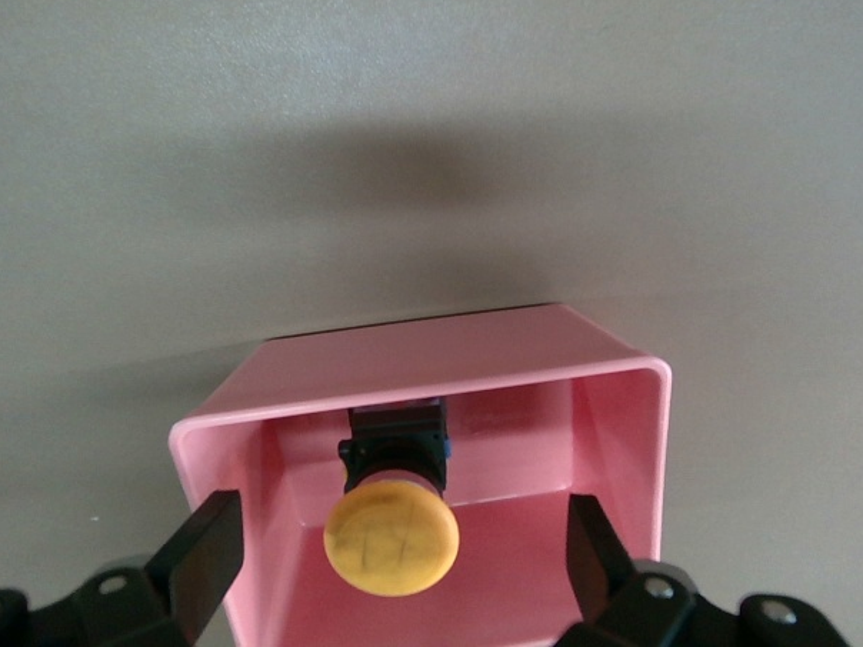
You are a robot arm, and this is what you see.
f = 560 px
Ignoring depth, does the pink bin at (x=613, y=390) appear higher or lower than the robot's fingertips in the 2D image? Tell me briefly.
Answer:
In the 2D image, the pink bin at (x=613, y=390) appears higher than the robot's fingertips.
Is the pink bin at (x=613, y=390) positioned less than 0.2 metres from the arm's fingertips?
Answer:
Yes
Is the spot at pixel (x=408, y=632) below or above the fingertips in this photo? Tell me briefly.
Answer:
In the photo, the spot at pixel (x=408, y=632) is below the fingertips.
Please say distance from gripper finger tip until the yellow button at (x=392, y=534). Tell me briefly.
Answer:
Straight-line range from the fingertips to the yellow button at (x=392, y=534): 1 centimetre.
